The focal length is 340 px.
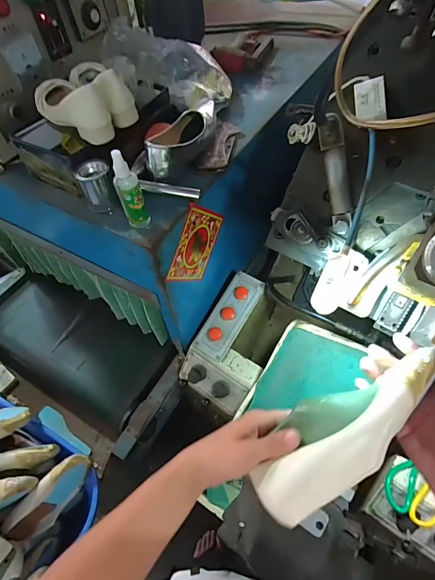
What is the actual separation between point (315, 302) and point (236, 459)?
0.209 metres

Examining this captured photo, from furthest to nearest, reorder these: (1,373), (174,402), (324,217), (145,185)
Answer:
1. (1,373)
2. (174,402)
3. (145,185)
4. (324,217)

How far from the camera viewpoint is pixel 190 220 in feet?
2.138

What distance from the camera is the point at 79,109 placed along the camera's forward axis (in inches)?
22.70

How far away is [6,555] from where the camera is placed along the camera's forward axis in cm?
66.2

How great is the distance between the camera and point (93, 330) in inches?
40.87

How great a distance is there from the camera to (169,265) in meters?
0.651

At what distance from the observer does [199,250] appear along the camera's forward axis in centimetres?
73.7

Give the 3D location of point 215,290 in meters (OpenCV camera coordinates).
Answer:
(-0.006, 0.002, 0.913)

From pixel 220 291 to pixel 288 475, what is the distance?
1.968 feet

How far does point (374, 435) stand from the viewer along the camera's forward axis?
0.349 metres

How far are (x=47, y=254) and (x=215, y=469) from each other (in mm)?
755

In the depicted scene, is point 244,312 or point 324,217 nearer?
point 324,217

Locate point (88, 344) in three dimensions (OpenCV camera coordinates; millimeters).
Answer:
(-385, 164, 1017)

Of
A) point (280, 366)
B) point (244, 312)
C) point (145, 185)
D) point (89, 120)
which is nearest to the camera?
point (89, 120)

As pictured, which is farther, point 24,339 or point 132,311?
point 24,339

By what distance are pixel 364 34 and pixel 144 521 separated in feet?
2.247

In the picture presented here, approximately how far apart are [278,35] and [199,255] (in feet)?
2.632

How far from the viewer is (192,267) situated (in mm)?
735

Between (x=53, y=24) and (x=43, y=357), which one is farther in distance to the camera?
(x=43, y=357)

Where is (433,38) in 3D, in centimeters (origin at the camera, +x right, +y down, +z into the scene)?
(25.8, -30.0, 40.6)

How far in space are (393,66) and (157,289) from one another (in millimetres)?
522

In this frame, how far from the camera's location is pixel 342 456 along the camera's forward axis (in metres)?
0.353
